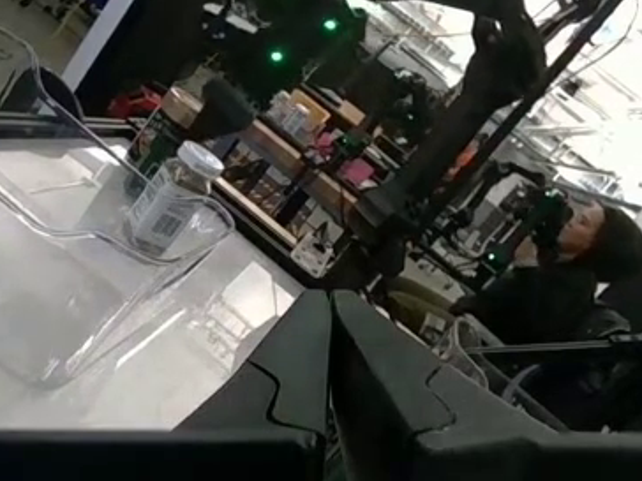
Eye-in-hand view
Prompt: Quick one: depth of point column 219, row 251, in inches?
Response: ~26.5 in

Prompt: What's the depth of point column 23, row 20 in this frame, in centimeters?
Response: ~443.2 cm

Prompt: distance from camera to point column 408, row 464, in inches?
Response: ~2.5 in

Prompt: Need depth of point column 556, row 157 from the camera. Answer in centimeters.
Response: ~460.1 cm

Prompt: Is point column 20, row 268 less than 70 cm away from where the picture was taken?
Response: yep

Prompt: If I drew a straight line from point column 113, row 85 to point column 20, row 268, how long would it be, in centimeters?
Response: ~320.9 cm

